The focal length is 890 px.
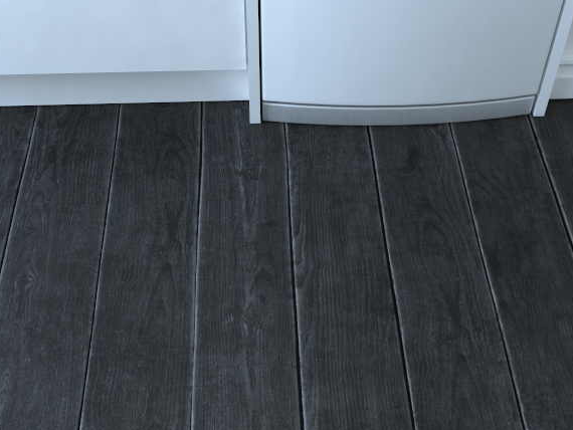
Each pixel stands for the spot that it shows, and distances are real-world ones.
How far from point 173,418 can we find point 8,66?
76 centimetres

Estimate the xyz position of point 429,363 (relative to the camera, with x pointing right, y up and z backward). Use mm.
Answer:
(238, -245, -1471)

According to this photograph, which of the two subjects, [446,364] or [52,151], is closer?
[446,364]

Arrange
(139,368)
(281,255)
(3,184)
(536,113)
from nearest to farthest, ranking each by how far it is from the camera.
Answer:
(139,368) < (281,255) < (3,184) < (536,113)

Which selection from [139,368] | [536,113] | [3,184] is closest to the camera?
[139,368]

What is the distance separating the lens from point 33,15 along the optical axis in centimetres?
162

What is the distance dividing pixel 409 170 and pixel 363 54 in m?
0.25

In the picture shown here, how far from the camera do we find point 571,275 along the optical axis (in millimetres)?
1589

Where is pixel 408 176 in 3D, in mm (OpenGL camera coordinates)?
(243, 77, -1748)

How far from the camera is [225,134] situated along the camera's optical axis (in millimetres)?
1825

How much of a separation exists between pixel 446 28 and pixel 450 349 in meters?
0.60

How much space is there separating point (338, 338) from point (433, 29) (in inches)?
23.9

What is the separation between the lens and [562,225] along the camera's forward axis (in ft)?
5.47

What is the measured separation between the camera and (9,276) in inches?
62.2

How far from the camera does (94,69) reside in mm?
1723

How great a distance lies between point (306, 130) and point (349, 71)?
173mm

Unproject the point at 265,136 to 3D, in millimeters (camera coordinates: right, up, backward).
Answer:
(-42, 163, -1821)

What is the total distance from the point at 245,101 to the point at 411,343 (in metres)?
0.67

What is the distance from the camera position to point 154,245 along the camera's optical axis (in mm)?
1629

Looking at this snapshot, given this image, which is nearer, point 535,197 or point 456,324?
point 456,324

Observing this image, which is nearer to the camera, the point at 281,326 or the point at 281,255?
the point at 281,326

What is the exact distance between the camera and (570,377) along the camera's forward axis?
4.78 ft

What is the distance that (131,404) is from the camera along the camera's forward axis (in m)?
1.42
